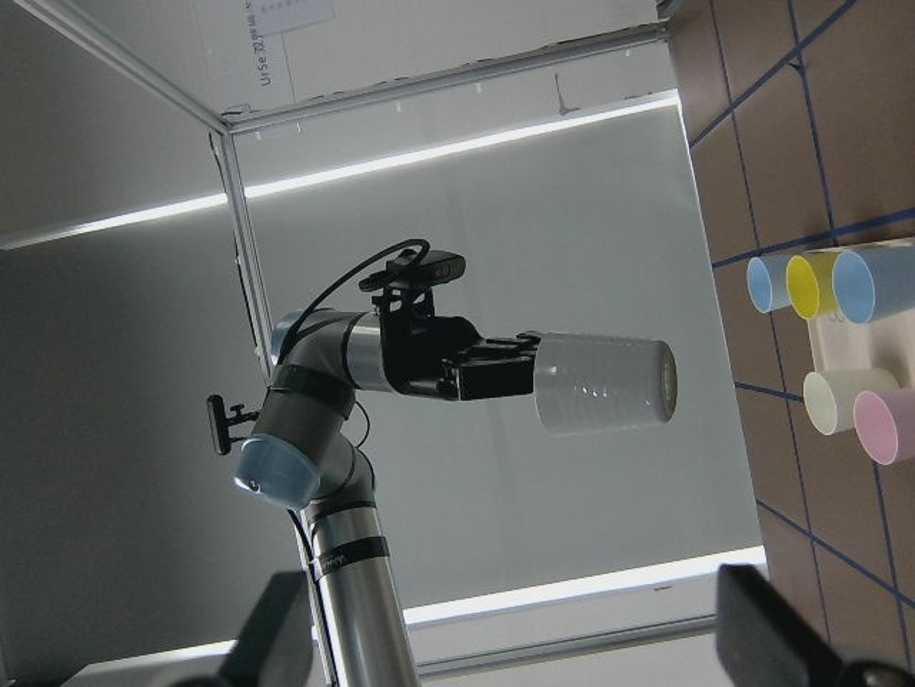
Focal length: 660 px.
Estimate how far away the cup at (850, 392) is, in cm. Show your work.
Actual span ≈ 6.5 cm
Endpoints: (849, 369), (852, 425)
Span in pixels = sqrt((852 - 849)^2 + (425 - 369)^2) = 56 px
Distance = focal length * actual span / span in pixels = 660 * 6.5 / 56 = 76.6 cm
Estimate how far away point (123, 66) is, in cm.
98.4
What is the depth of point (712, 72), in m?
1.13
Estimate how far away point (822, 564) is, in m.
1.07
